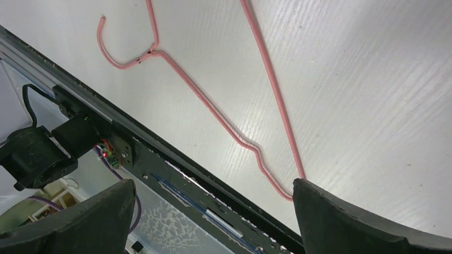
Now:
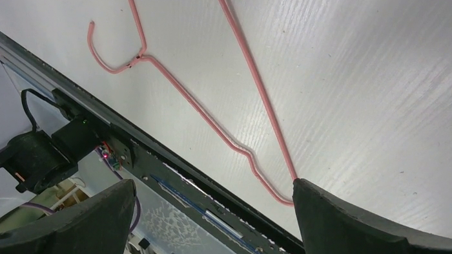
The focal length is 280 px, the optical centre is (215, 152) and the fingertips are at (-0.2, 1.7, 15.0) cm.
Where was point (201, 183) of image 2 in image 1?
[203, 182]
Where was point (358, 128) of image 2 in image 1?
[368, 121]
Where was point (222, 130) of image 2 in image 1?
[230, 126]
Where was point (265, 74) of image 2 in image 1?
[278, 69]
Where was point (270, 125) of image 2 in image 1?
[280, 119]
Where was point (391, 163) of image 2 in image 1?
[398, 157]
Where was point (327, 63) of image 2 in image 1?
[341, 58]
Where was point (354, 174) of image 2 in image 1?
[361, 168]
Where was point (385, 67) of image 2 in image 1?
[399, 61]
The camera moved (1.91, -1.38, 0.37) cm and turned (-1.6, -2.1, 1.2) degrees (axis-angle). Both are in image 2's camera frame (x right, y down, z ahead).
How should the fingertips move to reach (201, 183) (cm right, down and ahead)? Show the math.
Match in image 1: (203, 182)
Lens distortion: small
Without the rotation = (203, 182) rotated by (1.6, 2.1, -1.2) degrees = (214, 174)
Parallax in x = 214 - 201 = 13 px
Pixels from centre = 214 - 215 = -1 px
Depth = (focal length * move right - pixels from centre * move ahead) / parallax = (280 * 1.91 - (-1) * 0.37) / 13 = (534.8 - (-0.37)) / 13 = 535.17 / 13 = 41.2 cm
Right of the camera: about -2.0 cm
Down from the camera: about 4.7 cm
Offset = (right, down, depth) - fingertips = (-2.0, 4.7, 41.2) - (-0.2, 1.7, 15.0) = (-1.8, 3.0, 26.2) cm
Between the fingers? no
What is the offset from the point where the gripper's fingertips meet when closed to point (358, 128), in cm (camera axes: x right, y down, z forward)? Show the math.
Match in image 1: (368, 121)
Lens distortion: small
Without the rotation = (368, 121) rotated by (1.6, 2.1, -1.2) degrees = (381, 109)
Parallax in x = 381 - 358 = 23 px
Pixels from centre = 381 - 215 = 166 px
Depth = (focal length * move right - pixels from centre * move ahead) / parallax = (280 * 1.91 - 166 * 0.37) / 23 = (534.8 - 61.42) / 23 = 473.38 / 23 = 20.6 cm
Right of the camera = (x - centre x) * depth / focal length = (358 - 215) * 20.6 / 280 = 10.5 cm
Down from the camera = (y - centre y) * depth / focal length = (128 - 152) * 20.6 / 280 = -1.8 cm
Offset = (right, down, depth) - fingertips = (10.5, -1.8, 20.6) - (-0.2, 1.7, 15.0) = (10.7, -3.5, 5.6) cm
Between the fingers? no
